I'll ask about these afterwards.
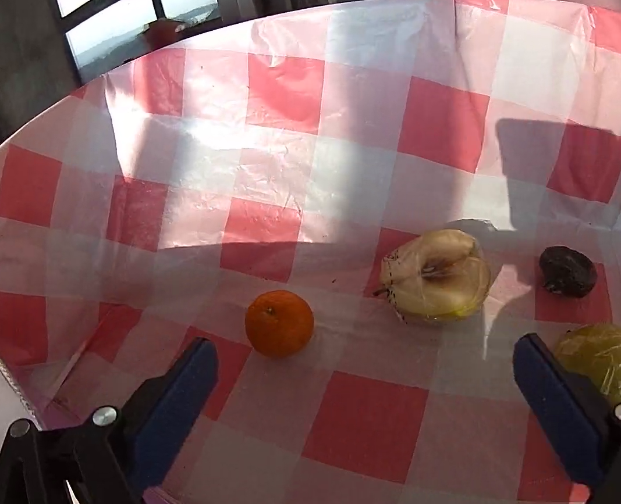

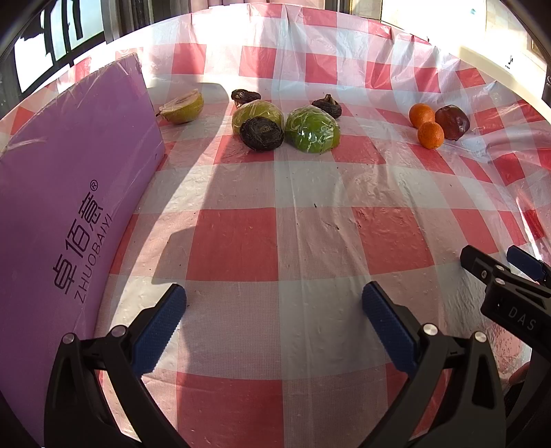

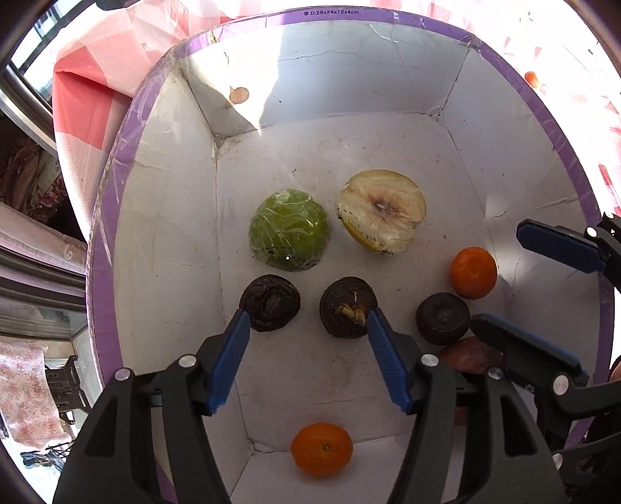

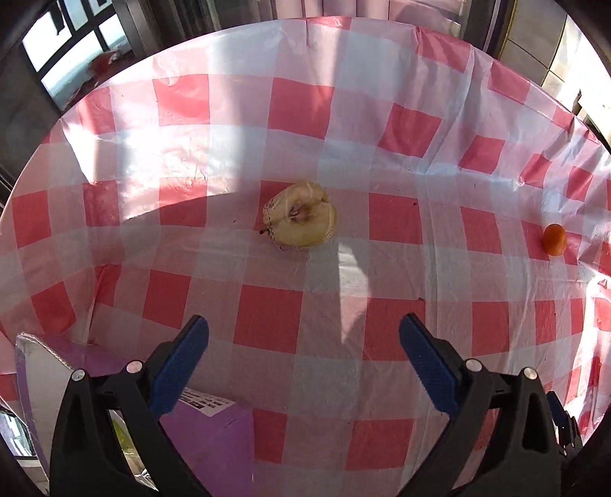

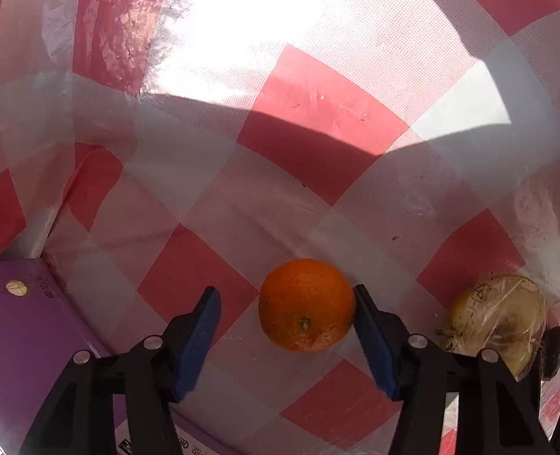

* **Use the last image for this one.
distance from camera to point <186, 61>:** 9.1 cm.
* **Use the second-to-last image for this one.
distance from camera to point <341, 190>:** 24.2 cm.
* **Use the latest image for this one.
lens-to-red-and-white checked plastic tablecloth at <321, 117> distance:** 9.8 cm.
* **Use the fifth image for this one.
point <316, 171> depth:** 11.9 cm.
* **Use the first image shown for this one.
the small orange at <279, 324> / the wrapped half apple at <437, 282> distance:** 9.3 cm.
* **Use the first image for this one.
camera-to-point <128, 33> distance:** 170.3 cm.
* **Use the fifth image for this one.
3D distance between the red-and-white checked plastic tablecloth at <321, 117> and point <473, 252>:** 10.4 cm.
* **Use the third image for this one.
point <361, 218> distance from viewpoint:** 15.2 cm.
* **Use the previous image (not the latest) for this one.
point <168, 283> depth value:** 21.8 cm.
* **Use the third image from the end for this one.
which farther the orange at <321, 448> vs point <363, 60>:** Point <363, 60>.
